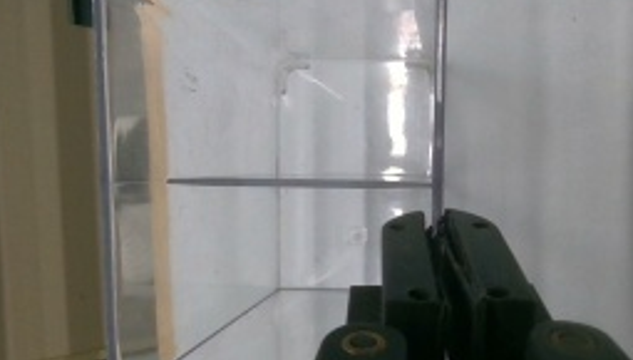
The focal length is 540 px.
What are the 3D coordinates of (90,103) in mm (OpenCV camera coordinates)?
(-561, -189, 1444)

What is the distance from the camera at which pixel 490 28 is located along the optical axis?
17.2cm

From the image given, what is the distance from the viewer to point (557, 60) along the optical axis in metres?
0.153

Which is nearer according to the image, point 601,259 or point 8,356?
point 601,259

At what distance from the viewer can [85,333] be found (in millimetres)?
1372

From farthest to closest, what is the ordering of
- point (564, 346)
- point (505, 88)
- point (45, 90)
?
1. point (45, 90)
2. point (505, 88)
3. point (564, 346)

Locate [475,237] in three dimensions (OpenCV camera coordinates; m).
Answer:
(0.030, 0.011, 0.098)

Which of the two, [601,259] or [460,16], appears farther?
[460,16]

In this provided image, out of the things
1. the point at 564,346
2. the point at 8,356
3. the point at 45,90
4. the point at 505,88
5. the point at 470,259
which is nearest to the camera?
the point at 564,346

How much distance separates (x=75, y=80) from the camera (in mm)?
1425

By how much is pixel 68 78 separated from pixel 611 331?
4.840ft

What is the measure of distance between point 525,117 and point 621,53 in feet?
0.107

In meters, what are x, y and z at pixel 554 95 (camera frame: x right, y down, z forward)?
(0.070, -0.025, 0.153)

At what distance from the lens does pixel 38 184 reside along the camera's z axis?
1.347 m

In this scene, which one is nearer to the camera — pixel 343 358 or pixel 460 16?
pixel 343 358

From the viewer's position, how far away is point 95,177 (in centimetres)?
143.6

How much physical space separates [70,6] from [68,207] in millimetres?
496

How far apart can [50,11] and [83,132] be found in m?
0.294

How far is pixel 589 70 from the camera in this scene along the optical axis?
0.145 metres

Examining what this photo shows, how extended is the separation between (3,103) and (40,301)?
46.2 cm

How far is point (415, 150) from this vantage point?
7.88 inches

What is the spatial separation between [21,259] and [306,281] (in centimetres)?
128.1

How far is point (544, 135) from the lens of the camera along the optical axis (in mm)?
156
